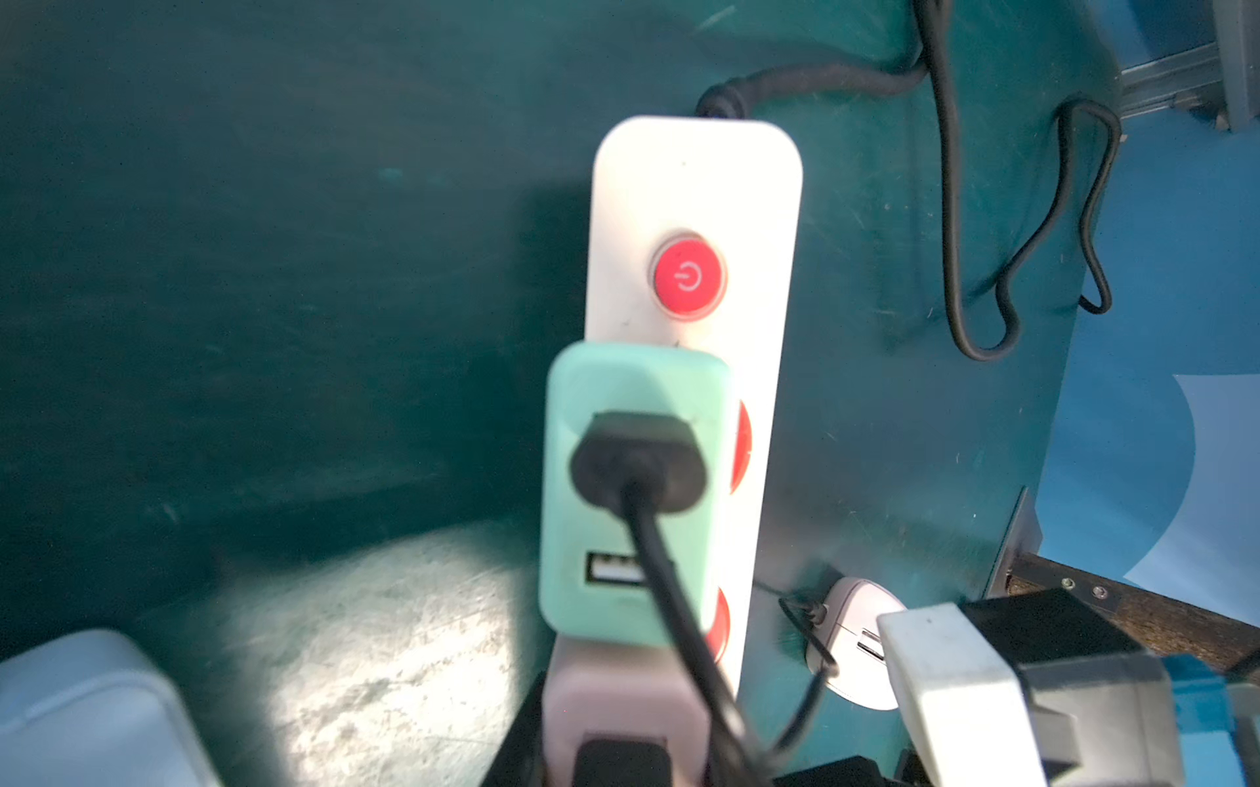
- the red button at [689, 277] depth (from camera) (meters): 0.089
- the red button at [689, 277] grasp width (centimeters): 1.4
